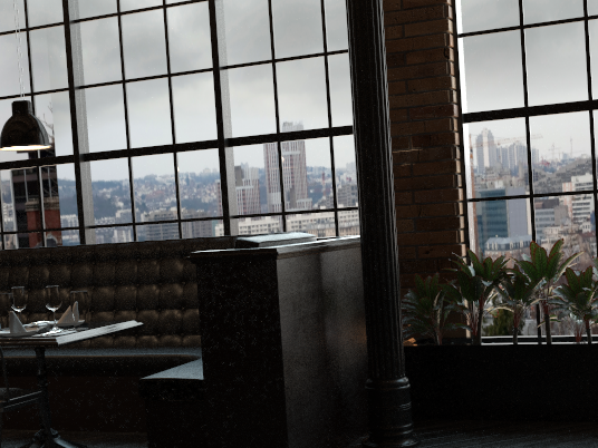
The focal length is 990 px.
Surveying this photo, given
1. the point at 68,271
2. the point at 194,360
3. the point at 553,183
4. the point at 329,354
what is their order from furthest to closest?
the point at 68,271 → the point at 553,183 → the point at 194,360 → the point at 329,354

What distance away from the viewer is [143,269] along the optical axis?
22.2 feet

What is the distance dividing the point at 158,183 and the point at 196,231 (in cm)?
47

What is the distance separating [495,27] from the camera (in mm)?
6449

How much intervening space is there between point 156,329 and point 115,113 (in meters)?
1.82

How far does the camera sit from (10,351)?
6.70 metres

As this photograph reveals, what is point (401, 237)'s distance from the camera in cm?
649

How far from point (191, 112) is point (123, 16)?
36.5 inches

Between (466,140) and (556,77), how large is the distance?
0.68 meters

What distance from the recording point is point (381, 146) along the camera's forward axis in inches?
212

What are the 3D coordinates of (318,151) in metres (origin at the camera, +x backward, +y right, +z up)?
(-6.91, 0.13, 0.51)

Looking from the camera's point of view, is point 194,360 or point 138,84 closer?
point 194,360

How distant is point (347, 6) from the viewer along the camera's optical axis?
5452 millimetres

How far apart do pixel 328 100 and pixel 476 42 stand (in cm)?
107

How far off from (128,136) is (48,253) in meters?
1.08

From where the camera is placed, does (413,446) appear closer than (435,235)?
Yes

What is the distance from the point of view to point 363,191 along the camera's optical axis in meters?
5.41

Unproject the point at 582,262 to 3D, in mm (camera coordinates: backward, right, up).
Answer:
(-6286, 1786, -245)

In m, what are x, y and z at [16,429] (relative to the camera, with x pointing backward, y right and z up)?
(-6.54, -1.90, -1.38)

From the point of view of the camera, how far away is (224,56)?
7.15 meters

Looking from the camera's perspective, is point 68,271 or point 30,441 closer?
point 30,441

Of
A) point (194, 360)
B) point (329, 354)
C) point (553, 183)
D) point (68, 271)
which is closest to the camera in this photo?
point (329, 354)

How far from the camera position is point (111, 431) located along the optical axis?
627cm
